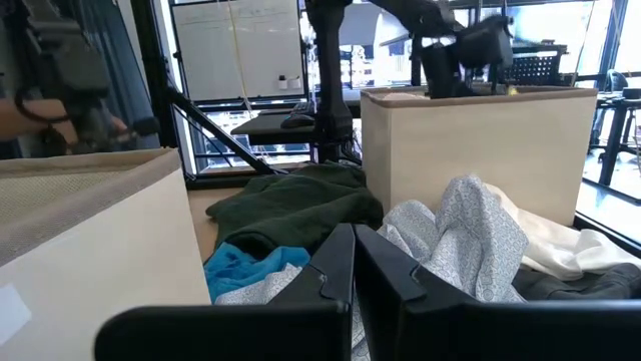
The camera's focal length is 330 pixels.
Input: I'm aiming for the green garment at (x=296, y=214): left or right from here?
A. right
B. left
Output: B.
Input: From the fingertips, how would one move along the gripper's axes to arrive at the white garment at (x=568, y=252)?
A. right by 290 millimeters / up by 165 millimeters / forward by 246 millimeters
B. left by 290 millimeters / down by 165 millimeters / forward by 246 millimeters
C. right by 290 millimeters / down by 165 millimeters / forward by 246 millimeters
D. left by 290 millimeters / up by 165 millimeters / forward by 246 millimeters
Output: C.
Input: Where along the depth axis is the green garment at (x=296, y=214), counting from the camera?
A. 259 millimeters
B. 477 millimeters
C. 876 millimeters
D. 141 millimeters
Output: B.
